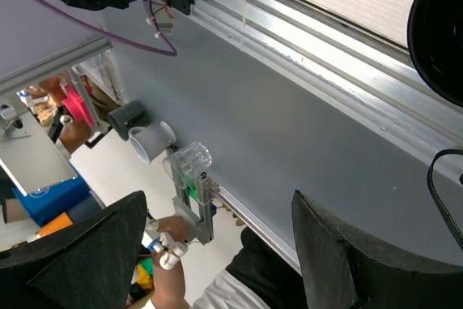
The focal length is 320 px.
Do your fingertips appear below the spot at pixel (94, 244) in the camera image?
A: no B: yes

A

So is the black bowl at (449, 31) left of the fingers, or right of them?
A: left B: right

B

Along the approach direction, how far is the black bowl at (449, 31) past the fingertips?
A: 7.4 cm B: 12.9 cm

B

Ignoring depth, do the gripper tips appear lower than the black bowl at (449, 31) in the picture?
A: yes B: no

A

